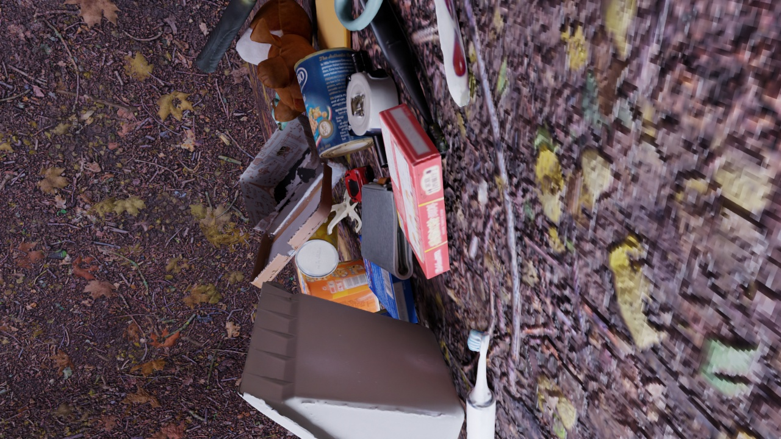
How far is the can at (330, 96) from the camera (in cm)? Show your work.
Edges: (322, 50), (344, 155)
Real size across the line of sight ≈ 12.5 cm
Size in pixels = √((344 − 322)² + (155 − 50)²) = 107 px
Focal length ≈ 560 px
Depth = focal length × real size / size in pixels = 560 × 12.5 / 107 = 65.4 cm
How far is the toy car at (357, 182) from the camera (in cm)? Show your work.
Edges: (359, 167), (359, 202)
Real size across the line of sight ≈ 5.0 cm
Size in pixels = 202 − 167 = 35 px
Depth = focal length × real size / size in pixels = 560 × 5.0 / 35 = 80.0 cm
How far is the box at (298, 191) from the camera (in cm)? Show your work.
Edges: (343, 167), (251, 278)
Real size across the line of sight ≈ 22.5 cm
Size in pixels = √((343 − 251)² + (278 − 167)²) = 144 px
Depth = focal length × real size / size in pixels = 560 × 22.5 / 144 = 87.5 cm
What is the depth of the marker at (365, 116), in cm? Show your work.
Edges: (359, 50), (385, 167)
Real size across the line of sight ≈ 13.1 cm
Size in pixels = √((385 − 359)² + (167 − 50)²) = 120 px
Depth = focal length × real size / size in pixels = 560 × 13.1 / 120 = 61.1 cm
